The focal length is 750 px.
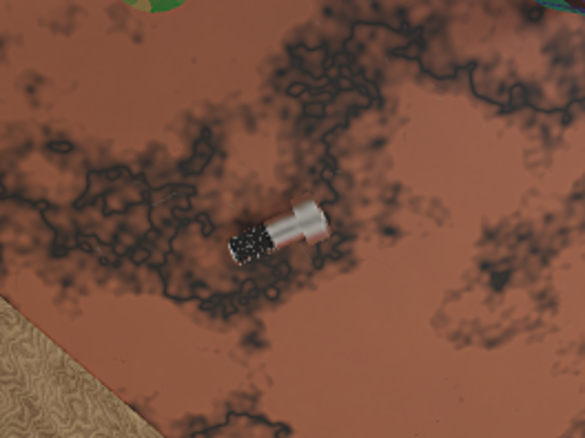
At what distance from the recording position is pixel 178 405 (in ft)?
1.027

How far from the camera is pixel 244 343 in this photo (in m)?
0.307

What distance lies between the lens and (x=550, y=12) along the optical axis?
0.276 m

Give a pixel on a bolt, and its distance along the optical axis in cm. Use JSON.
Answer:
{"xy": [282, 231], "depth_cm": 27.6}

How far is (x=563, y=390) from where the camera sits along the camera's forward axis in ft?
1.088

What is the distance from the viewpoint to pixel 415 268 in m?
0.304

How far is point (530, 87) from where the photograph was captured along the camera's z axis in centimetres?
28.5

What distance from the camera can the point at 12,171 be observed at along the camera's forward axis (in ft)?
0.893
